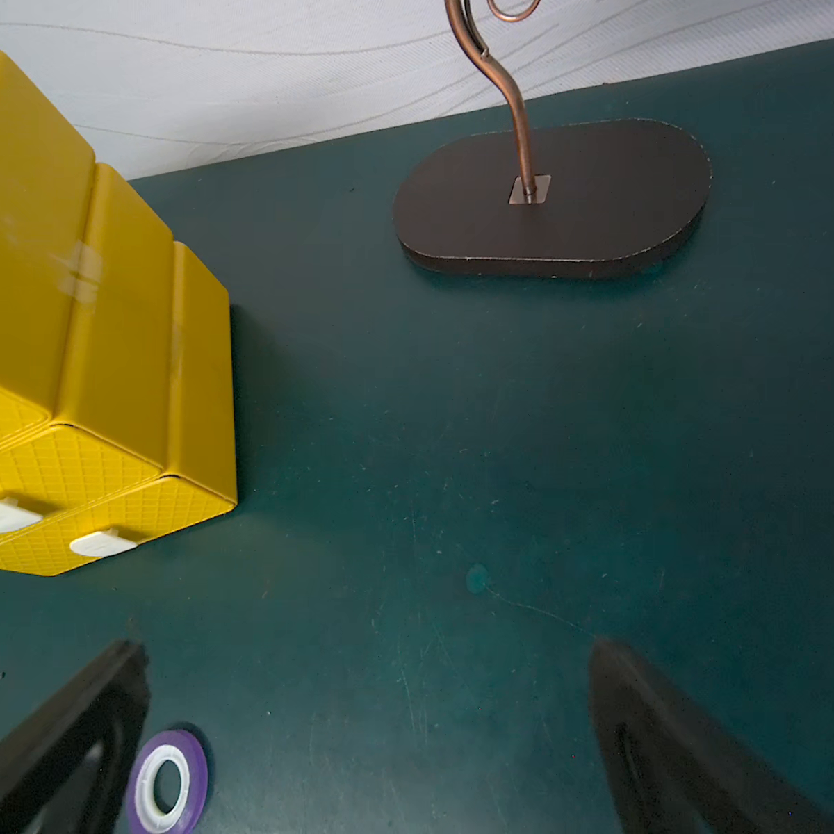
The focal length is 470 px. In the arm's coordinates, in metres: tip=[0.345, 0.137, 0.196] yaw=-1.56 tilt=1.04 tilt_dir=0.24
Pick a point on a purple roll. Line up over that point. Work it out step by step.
Purple roll: at (169, 781)
Spot straight below the gripper: (488, 700)
Offset right in the image ~ -0.194 m
Offset up in the image ~ -0.041 m
Image right, in the arm's axes = (cos(yaw), sin(yaw)) = (cos(-1.56), sin(-1.56)) = (0.011, -1.000)
Image up, in the arm's axes = (-sin(yaw), cos(yaw)) = (1.000, 0.011)
Move = offset right * image right + offset up * image up = -0.194 * (0.011, -1.000) + (-0.041) * (1.000, 0.011) = (-0.043, 0.194) m
Goal = tip + move = (0.345, 0.137) + (-0.043, 0.194) = (0.302, 0.331) m
Length of the move = sqrt((-0.043)**2 + 0.194**2) = 0.199 m
Lined up before the move (within 0.02 m)? 0.199 >= 0.02, so no
